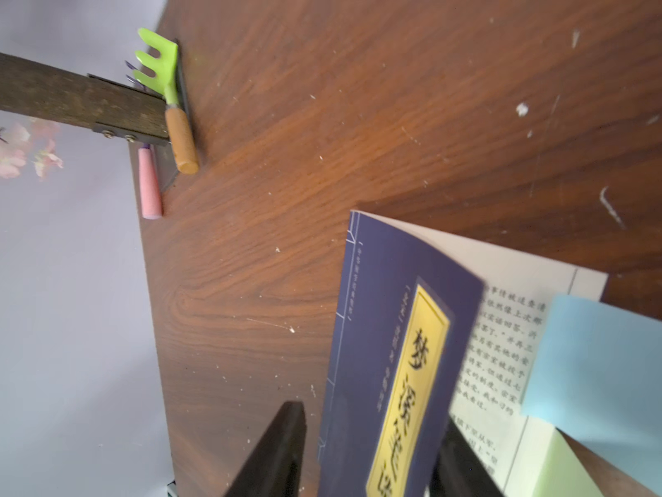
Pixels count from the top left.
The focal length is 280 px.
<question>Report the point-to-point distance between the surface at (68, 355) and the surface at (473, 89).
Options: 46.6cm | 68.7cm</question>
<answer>68.7cm</answer>
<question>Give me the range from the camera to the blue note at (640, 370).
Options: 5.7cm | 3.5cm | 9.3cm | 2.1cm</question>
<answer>9.3cm</answer>
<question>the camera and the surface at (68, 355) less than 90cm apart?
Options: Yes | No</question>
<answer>Yes</answer>
